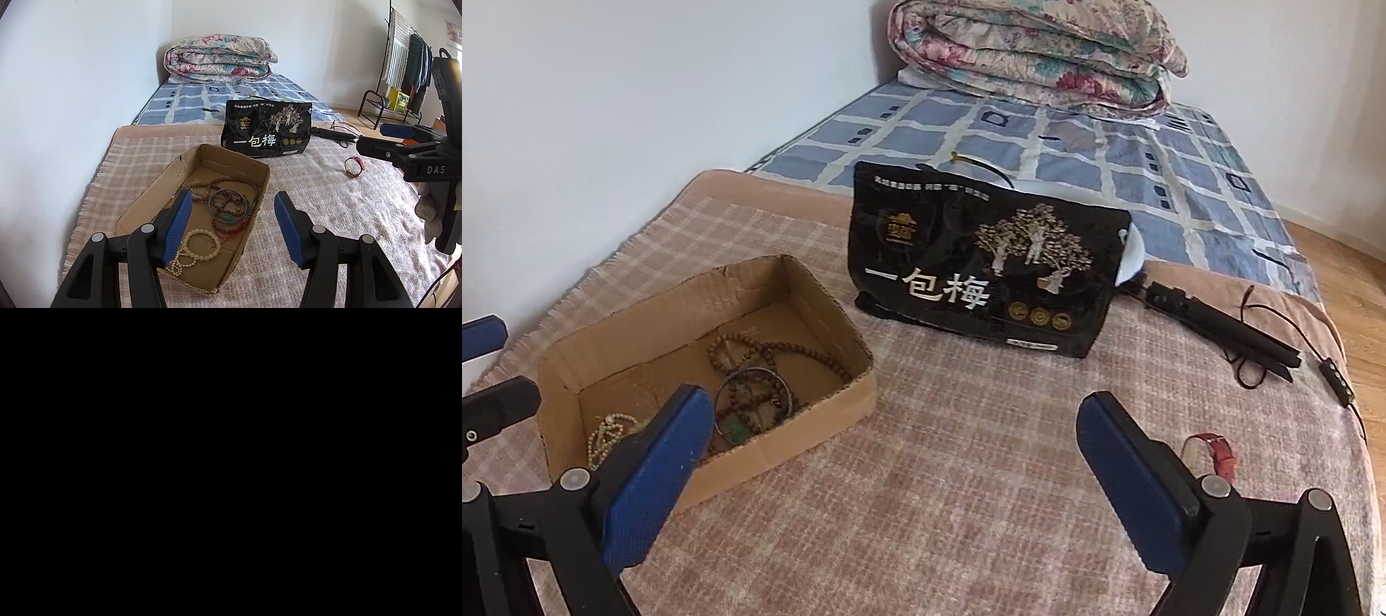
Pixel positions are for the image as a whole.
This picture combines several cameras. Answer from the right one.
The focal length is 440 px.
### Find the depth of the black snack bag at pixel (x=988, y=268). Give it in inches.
About 14.7 in

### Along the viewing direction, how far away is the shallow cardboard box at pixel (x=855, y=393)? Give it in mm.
About 301 mm

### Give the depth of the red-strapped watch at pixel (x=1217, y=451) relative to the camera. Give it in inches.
About 9.2 in

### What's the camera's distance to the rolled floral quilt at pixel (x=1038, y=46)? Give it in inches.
About 36.9 in

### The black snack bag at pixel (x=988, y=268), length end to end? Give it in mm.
About 242 mm

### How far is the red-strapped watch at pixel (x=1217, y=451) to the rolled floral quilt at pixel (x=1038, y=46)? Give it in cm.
About 97.1 cm

